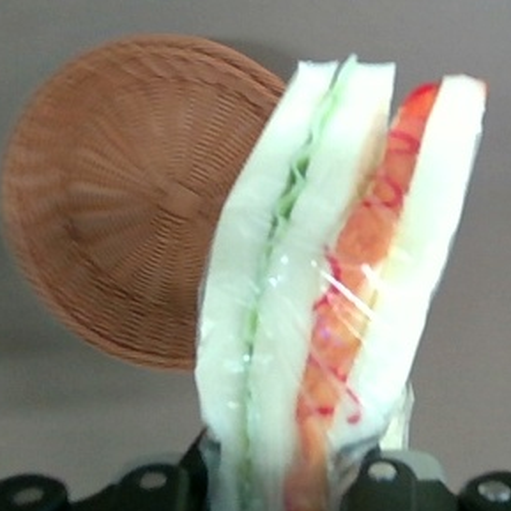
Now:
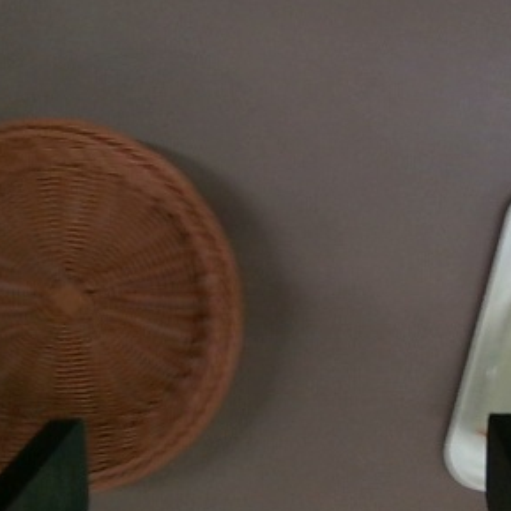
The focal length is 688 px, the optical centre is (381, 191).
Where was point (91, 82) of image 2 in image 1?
[116, 3]
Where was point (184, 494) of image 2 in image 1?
hidden
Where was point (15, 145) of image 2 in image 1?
[78, 82]
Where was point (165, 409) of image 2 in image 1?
hidden
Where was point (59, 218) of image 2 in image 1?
[142, 135]
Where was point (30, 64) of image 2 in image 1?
[58, 9]
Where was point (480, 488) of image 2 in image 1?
out of view
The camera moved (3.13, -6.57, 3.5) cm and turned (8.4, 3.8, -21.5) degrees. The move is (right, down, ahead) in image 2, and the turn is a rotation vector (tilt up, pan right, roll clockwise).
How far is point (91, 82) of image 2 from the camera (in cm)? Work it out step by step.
In image 1: (116, 3)
Lens distortion: small
Corrected for the turn = (116, 3) rotated by (-8.4, -3.8, 21.5) degrees = (143, 12)
Shift in y = 12 - 82 = -70 px
Pixels from centre = 12 - 191 = -179 px
Depth = (focal length * move down - pixels from centre * move ahead) / shift = (688 * (-6.57) - (-179) * 3.5) / (-70) = (-4520.16 - (-626.5)) / (-70) = -3893.66 / (-70) = 55.6 cm
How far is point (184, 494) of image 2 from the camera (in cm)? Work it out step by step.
In image 1: hidden, so can't triangulate
Estimated depth: about 58.2 cm
